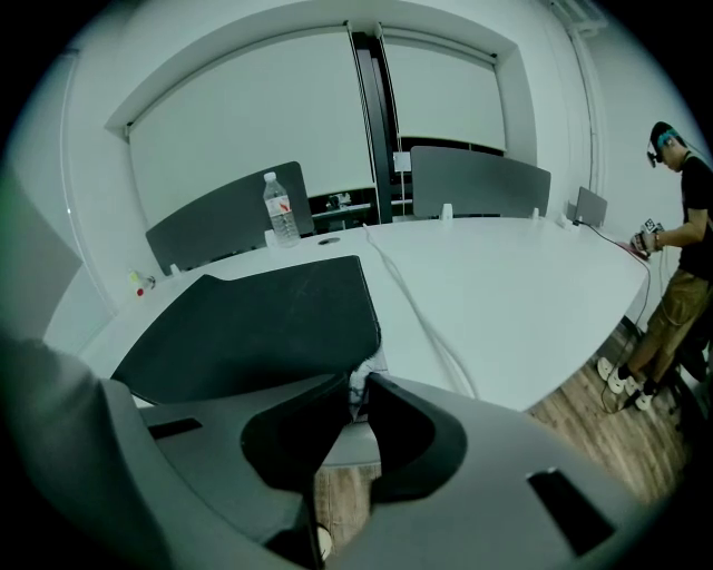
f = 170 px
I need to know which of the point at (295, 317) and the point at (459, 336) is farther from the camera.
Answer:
the point at (295, 317)
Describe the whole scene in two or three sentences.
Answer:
A white table stands in a white-walled room with pale window blinds, and a dark sheet, a clear bottle and a white cable are on it. Grey divider panels run along the table's far side. At the right, someone in a dark top and tan shorts stands on the wood-look floor, wearing something on their head and holding a device.
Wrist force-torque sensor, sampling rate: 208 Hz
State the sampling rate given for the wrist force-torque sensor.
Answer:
208 Hz
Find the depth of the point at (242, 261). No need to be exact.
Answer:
47 cm
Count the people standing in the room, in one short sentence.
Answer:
There is one person standing in the room.
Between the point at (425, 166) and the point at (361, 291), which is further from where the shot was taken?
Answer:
the point at (425, 166)
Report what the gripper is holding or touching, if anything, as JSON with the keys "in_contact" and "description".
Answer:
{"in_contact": true, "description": "a small, pale, crumpled-looking item between the jaw tips, beside the edge of a dark sheet"}
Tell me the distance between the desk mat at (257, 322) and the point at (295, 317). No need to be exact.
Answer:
5 cm
